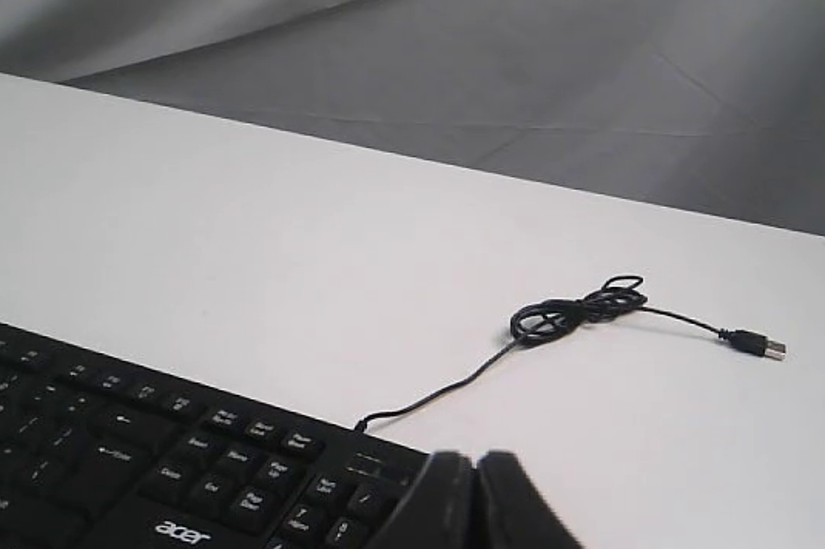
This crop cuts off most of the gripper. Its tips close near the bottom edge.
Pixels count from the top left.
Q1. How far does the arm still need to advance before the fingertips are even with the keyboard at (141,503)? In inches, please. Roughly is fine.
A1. 7 in.

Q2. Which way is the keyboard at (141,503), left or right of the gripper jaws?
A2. Left.

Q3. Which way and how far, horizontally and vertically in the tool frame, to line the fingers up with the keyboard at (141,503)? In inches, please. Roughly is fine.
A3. Left 5 in, down 4 in.

